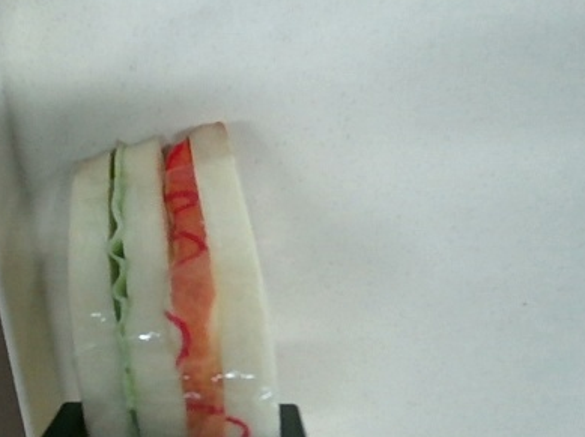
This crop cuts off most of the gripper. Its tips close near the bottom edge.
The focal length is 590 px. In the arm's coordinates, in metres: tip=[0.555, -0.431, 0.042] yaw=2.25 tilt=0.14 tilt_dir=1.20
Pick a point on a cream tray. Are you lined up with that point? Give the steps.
Cream tray: at (465, 176)
Spot straight below the gripper: (183, 429)
Gap right in the image ≈ 0.092 m
Gap up in the image ≈ 0.063 m
Image right, in the arm's axes = (cos(yaw), sin(yaw)) = (cos(2.25), sin(2.25)) = (-0.628, 0.778)
Image up, in the arm's axes = (-sin(yaw), cos(yaw)) = (-0.778, -0.628)
Move = gap right × image right + gap up × image up = 0.092 × (-0.628, 0.778) + 0.063 × (-0.778, -0.628) = (-0.107, 0.032) m
Goal = tip + move = (0.555, -0.431) + (-0.107, 0.032) = (0.448, -0.399) m
Length of the move = √((-0.107)² + 0.032²) = 0.112 m
Lined up (within 0.02 m)? 0.112 ≥ 0.02, so no
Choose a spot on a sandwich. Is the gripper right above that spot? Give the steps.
Sandwich: at (170, 310)
Spot straight below the gripper: (183, 429)
Gap right in the image ≈ -0.002 m
Gap up in the image ≈ 0.044 m
Image right, in the arm's axes = (cos(yaw), sin(yaw)) = (cos(2.25), sin(2.25)) = (-0.628, 0.778)
Image up, in the arm's axes = (-sin(yaw), cos(yaw)) = (-0.778, -0.628)
Move = gap right × image right + gap up × image up = -0.002 × (-0.628, 0.778) + 0.044 × (-0.778, -0.628) = (-0.033, -0.029) m
Goal = tip + move = (0.555, -0.431) + (-0.033, -0.029) = (0.522, -0.460) m
Length of the move = √((-0.033)² + (-0.029)²) = 0.044 m
Lined up (within 0.02 m)? 0.044 ≥ 0.02, so no
